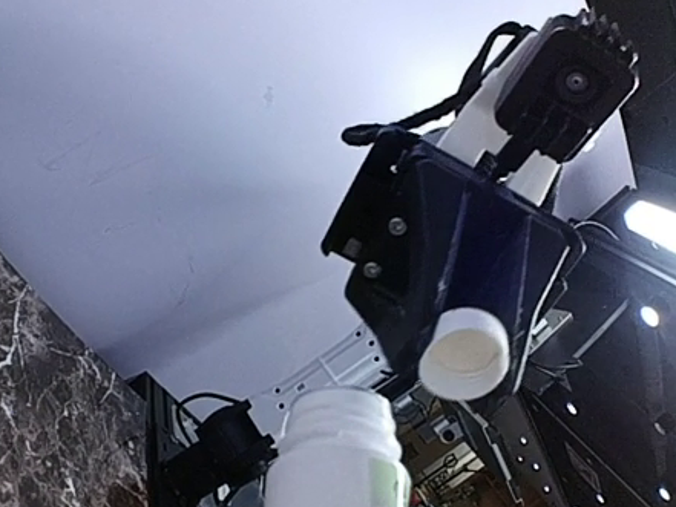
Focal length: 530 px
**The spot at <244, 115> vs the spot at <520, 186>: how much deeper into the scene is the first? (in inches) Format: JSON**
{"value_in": 18.2}

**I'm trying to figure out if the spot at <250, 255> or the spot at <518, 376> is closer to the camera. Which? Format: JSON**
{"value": "spot at <518, 376>"}

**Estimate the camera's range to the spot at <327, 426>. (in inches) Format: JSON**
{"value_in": 3.9}

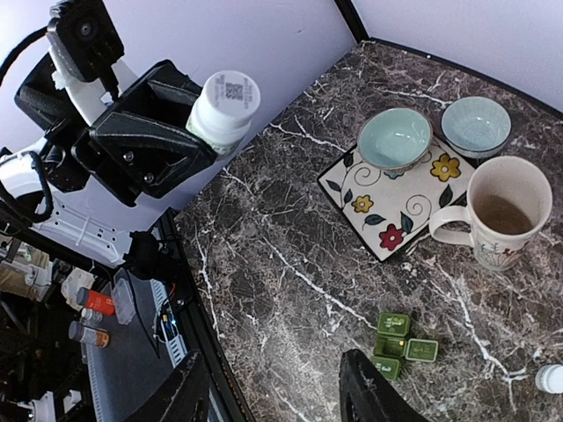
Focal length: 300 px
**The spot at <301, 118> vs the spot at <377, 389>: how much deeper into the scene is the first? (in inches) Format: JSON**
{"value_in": 23.9}

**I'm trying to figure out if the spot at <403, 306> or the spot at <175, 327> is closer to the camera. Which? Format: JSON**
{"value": "spot at <403, 306>"}

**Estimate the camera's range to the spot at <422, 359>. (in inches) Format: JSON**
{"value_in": 12.1}

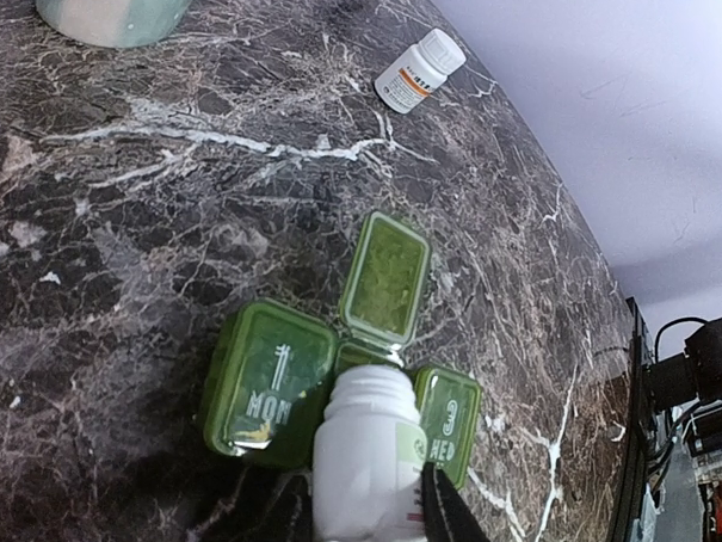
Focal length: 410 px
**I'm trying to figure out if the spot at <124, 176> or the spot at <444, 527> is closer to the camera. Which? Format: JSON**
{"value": "spot at <444, 527>"}

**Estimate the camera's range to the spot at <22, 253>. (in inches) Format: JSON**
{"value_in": 3.4}

